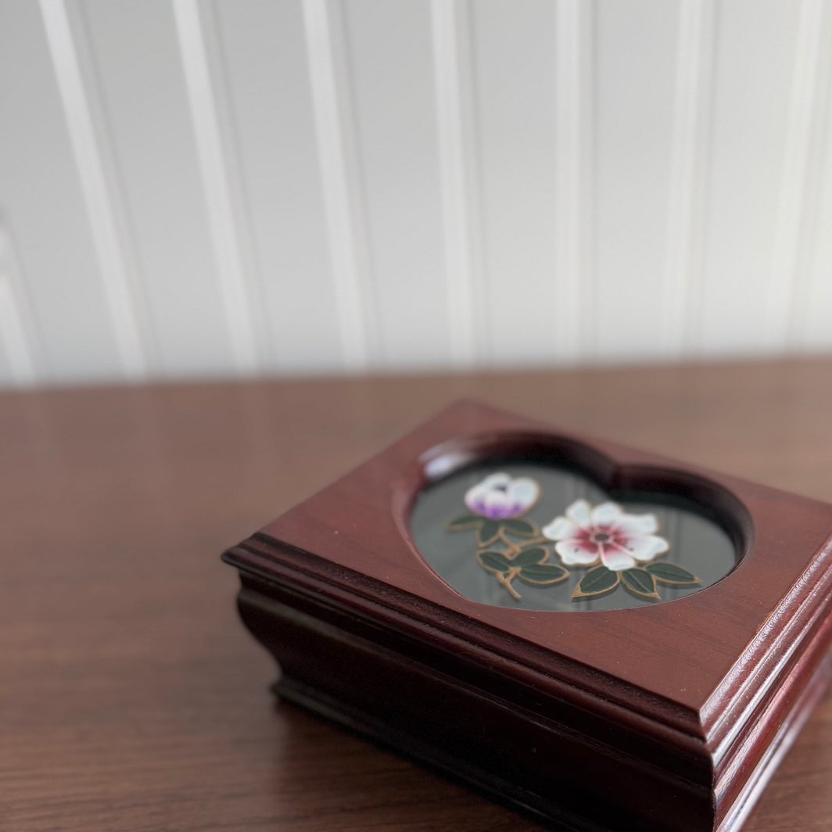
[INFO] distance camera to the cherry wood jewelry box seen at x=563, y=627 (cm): 38.9
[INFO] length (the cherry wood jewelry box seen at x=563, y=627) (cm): 16.5
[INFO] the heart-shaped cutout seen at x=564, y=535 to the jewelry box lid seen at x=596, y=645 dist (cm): 6.2
